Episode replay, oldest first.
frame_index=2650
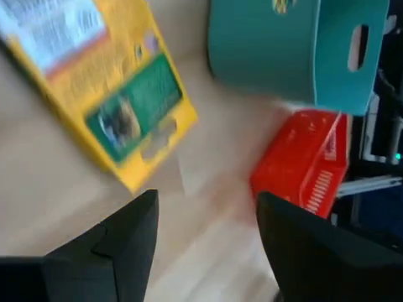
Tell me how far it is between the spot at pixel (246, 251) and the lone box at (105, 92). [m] Around 0.256 metres
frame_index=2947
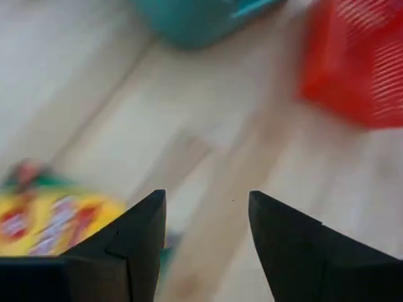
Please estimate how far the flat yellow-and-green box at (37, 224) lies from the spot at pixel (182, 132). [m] Around 0.119 metres
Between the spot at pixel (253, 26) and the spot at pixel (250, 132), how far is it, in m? Around 0.122 metres
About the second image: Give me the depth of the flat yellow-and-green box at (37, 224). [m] Around 0.156 metres
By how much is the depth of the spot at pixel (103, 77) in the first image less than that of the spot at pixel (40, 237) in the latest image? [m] 0.029 metres
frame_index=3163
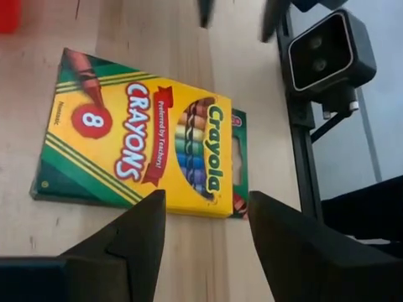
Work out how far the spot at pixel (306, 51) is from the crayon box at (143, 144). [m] Around 0.137 metres
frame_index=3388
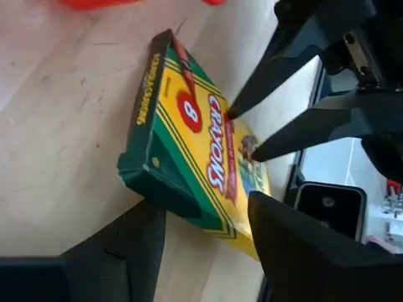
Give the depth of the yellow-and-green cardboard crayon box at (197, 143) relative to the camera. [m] Around 0.108 metres
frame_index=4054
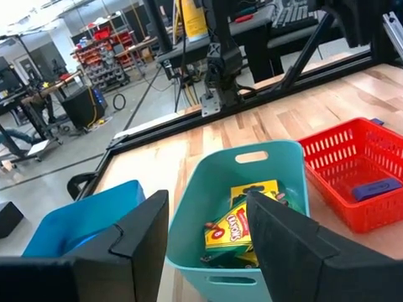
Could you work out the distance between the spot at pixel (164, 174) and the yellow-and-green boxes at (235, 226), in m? Around 0.267 metres
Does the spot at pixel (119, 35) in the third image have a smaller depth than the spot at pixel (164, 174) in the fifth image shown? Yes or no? Yes
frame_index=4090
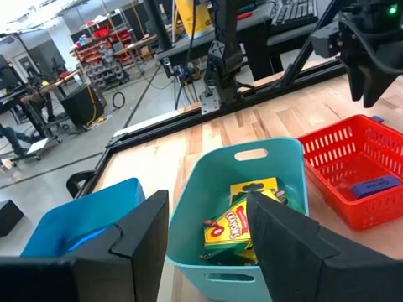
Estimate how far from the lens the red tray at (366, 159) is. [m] Around 0.386 metres
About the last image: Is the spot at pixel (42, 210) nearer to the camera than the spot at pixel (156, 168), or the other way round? The spot at pixel (156, 168)
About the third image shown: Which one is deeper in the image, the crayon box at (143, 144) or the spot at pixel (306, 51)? The spot at pixel (306, 51)
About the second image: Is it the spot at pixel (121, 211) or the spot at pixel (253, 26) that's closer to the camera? The spot at pixel (121, 211)
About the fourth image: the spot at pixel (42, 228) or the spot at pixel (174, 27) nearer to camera The spot at pixel (42, 228)
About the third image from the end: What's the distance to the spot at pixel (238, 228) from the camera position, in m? Around 0.114 metres
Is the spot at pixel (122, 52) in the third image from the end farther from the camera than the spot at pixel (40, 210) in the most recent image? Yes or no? No
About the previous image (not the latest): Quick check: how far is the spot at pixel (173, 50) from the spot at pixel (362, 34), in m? Around 0.763 metres
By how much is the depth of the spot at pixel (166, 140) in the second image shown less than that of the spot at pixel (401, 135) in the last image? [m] 0.114 metres
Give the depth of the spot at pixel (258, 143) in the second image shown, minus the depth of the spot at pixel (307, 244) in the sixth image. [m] 0.182 metres
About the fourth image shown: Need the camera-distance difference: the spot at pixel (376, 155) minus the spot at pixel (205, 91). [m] Around 0.069 metres
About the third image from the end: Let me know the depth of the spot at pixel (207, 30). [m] Around 0.143 metres
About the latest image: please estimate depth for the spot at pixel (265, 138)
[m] Around 0.532 metres
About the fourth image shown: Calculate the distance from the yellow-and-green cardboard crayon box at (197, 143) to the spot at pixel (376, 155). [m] Around 0.153 metres
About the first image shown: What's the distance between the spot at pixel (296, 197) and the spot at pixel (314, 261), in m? Around 0.203 metres
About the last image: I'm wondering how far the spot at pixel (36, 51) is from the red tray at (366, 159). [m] Around 4.362 metres
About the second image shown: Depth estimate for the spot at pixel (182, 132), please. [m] Around 0.218 metres
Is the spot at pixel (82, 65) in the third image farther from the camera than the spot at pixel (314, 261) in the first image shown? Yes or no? Yes
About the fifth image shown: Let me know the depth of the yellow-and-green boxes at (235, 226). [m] Around 0.314 metres
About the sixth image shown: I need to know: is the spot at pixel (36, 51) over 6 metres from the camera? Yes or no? No
